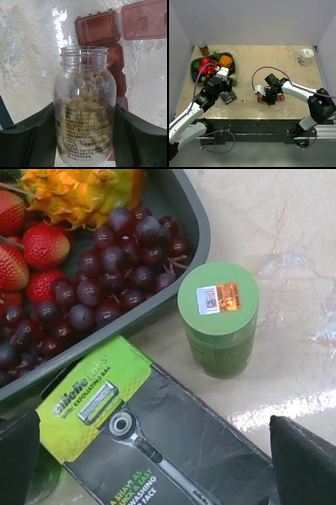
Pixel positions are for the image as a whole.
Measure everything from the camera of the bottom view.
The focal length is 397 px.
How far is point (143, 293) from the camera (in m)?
0.315
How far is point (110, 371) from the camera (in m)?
0.292
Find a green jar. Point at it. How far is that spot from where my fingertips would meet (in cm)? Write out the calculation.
Where the fingertips would meet: at (153, 424), depth ≈ 14.8 cm
Green jar: at (218, 315), depth ≈ 23.5 cm
Forward = object depth − fingertip depth = 23.5 − 14.8 = 8.7 cm
Right of the fingertips ≈ 3.4 cm
Down from the fingertips ≈ -5.0 cm
Distance = √(forward² + right² + down²) = √(8.7² + 3.4² + (-5.0)²) = 10.6 cm
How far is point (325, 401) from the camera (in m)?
0.314
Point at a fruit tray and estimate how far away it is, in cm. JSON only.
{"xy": [179, 223], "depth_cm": 35.7}
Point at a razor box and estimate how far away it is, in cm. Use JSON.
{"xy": [169, 466], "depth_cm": 26.6}
